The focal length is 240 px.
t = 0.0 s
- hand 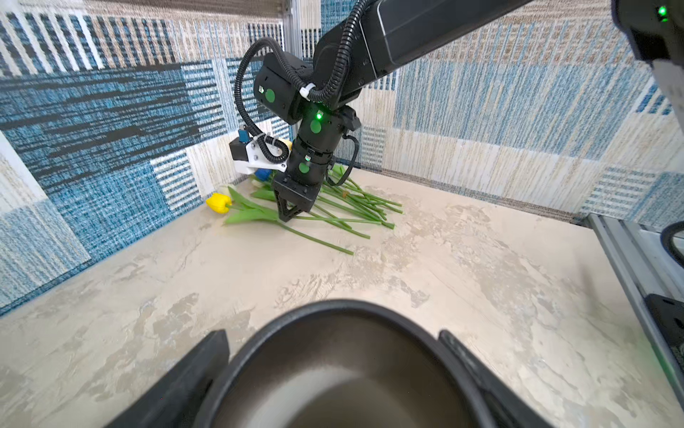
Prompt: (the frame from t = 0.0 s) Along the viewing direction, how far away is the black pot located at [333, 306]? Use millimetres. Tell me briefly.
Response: 79 mm, roughly.

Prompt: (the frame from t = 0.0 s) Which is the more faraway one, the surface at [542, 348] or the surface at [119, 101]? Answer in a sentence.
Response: The surface at [119, 101] is deeper.

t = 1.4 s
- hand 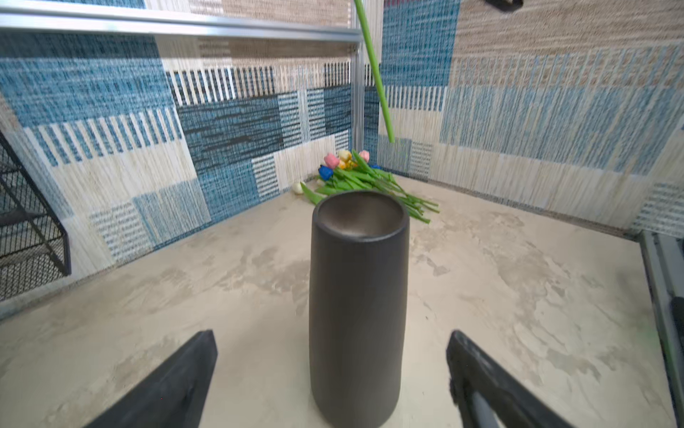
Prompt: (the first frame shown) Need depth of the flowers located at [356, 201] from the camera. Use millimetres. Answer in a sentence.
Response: Its depth is about 512 mm.

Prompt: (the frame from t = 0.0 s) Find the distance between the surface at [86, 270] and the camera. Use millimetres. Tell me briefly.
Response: Roughly 401 mm.

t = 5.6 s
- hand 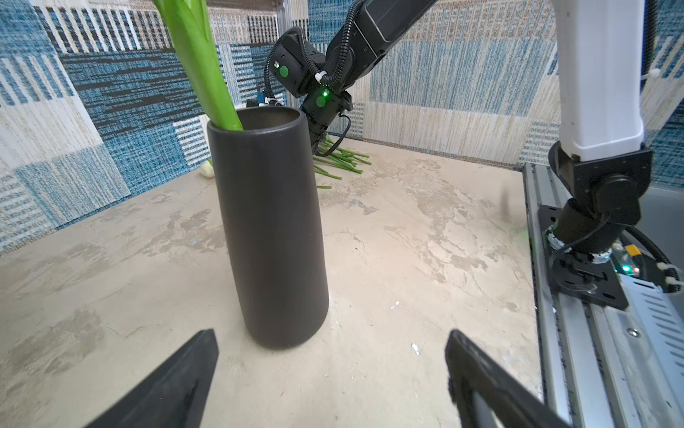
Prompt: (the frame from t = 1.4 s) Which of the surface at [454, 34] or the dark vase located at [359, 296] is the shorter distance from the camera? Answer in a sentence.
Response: It's the dark vase located at [359, 296].

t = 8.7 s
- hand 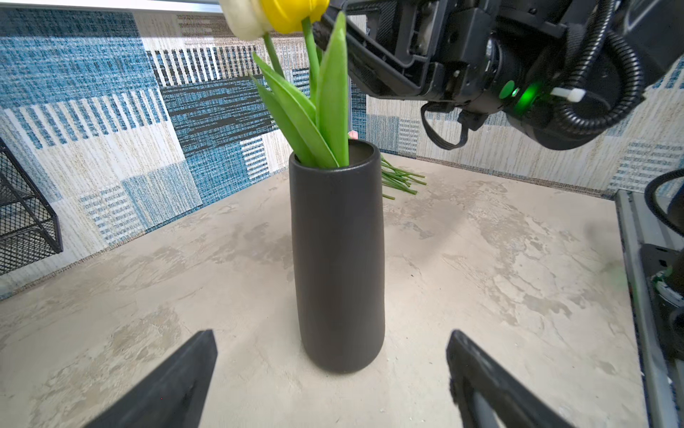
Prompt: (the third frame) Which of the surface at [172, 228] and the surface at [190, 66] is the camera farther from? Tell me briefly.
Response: the surface at [172, 228]

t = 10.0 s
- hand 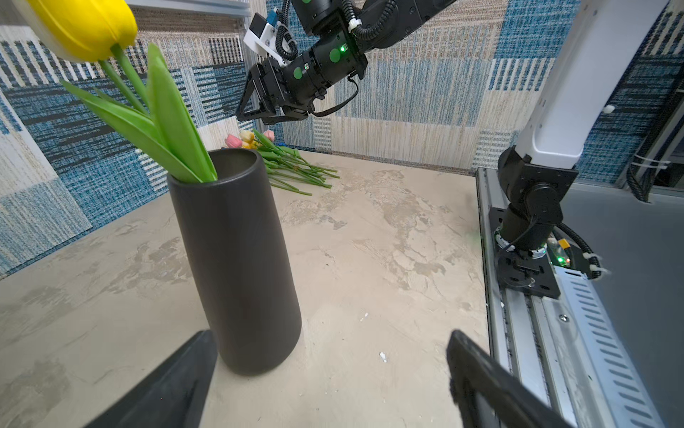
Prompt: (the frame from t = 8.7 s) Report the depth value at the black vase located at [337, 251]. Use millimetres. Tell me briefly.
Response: Estimated at 184 mm.

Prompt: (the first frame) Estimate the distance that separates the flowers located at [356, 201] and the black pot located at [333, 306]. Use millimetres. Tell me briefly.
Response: Close to 439 mm.

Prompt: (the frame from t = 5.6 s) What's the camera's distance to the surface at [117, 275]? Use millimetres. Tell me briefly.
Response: Roughly 344 mm.

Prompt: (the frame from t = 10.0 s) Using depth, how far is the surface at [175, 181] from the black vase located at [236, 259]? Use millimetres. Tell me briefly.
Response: About 70 mm.

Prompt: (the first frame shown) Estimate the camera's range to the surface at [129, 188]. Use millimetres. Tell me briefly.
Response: Approximately 432 mm.

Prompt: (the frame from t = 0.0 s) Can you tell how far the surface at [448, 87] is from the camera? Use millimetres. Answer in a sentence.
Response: The camera is 521 mm from the surface at [448, 87].

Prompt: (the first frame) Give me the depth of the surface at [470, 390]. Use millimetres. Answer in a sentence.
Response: Its depth is about 67 mm.

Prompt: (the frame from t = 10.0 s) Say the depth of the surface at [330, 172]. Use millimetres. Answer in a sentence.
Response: It's roughly 675 mm from the lens.

